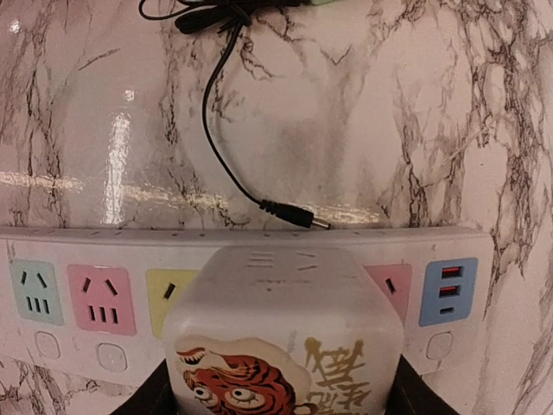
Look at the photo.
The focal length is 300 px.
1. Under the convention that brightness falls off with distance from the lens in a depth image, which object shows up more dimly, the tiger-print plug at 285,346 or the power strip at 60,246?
The power strip.
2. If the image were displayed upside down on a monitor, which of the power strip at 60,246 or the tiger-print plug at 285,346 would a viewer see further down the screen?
The power strip.
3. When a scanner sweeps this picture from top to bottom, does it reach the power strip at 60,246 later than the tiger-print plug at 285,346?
No.
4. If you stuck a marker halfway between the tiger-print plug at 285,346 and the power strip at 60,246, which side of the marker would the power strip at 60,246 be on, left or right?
Left.
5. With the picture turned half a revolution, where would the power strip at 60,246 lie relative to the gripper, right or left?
Right.
